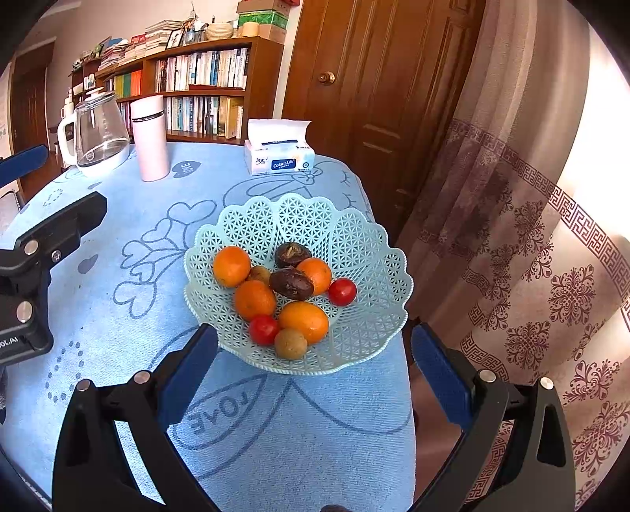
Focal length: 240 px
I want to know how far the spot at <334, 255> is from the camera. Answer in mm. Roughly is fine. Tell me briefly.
That's 292 millimetres.

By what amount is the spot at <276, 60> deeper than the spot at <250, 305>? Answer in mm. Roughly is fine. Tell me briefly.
646 millimetres farther.

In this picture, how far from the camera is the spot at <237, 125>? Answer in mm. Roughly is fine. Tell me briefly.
Estimated at 992 millimetres.

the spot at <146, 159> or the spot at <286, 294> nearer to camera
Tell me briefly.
Closer: the spot at <286, 294>

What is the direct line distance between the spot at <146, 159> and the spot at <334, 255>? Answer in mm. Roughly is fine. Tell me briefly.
381 millimetres

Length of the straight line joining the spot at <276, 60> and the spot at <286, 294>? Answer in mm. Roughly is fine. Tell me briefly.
roughly 1158 millimetres

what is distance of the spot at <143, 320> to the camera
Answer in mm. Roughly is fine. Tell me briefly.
Maybe 194 millimetres.

